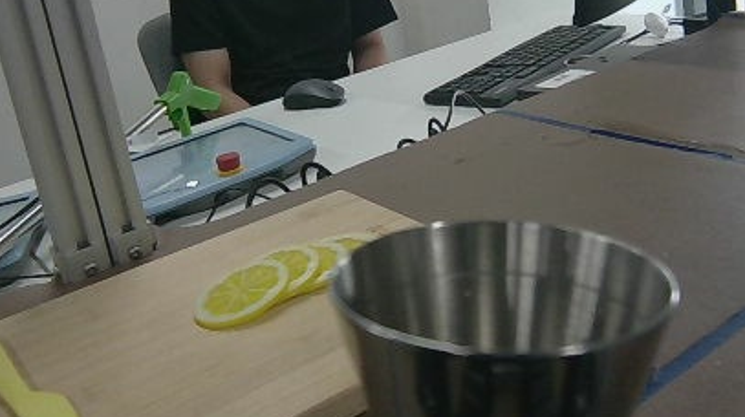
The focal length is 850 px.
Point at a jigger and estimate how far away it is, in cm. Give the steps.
Position in the image: (517, 405)
Edges: (365, 390), (641, 390)
Size in pixels = 641 - 365 = 276 px
Physical size ≈ 3.6 cm
Depth = focal length × physical size / size in pixels = 850 × 3.6 / 276 = 11.1 cm
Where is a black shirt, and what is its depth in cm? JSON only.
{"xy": [288, 11], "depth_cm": 184.7}
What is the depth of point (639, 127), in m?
0.76
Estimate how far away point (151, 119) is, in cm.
114.9
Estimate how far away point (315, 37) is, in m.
1.88
